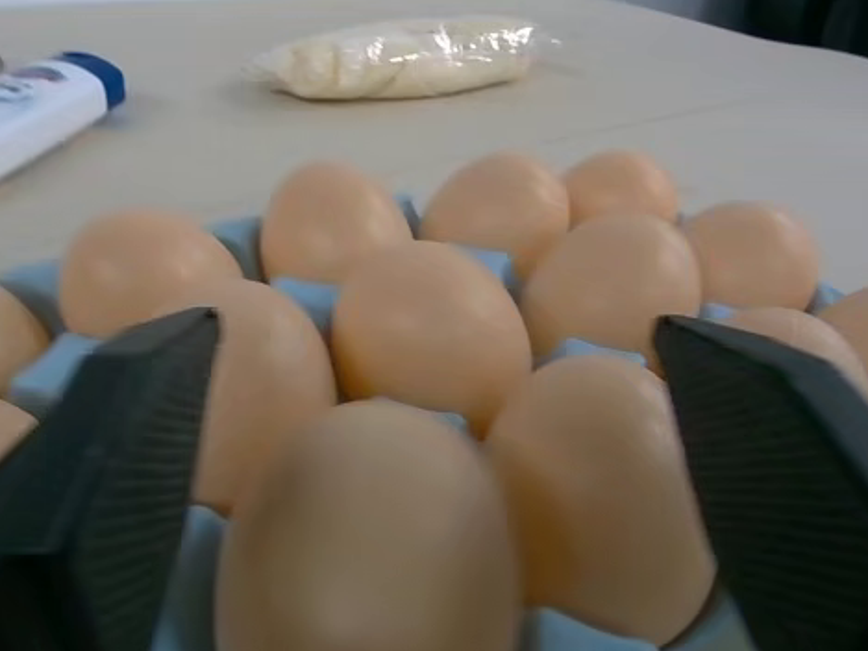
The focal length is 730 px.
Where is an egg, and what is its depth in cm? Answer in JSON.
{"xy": [371, 576], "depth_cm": 8.9}
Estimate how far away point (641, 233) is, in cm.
17.5
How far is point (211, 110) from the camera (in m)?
0.41
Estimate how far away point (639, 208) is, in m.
0.21
